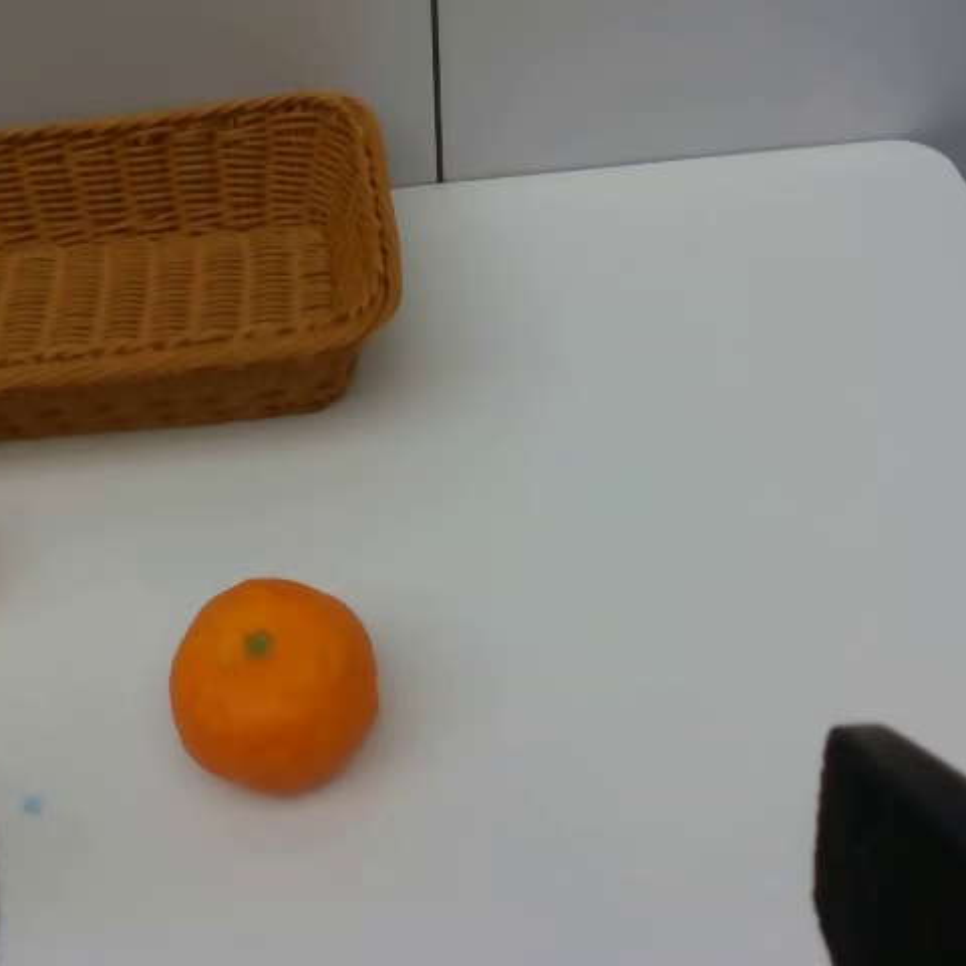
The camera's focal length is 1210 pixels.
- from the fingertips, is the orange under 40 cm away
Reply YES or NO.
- YES.
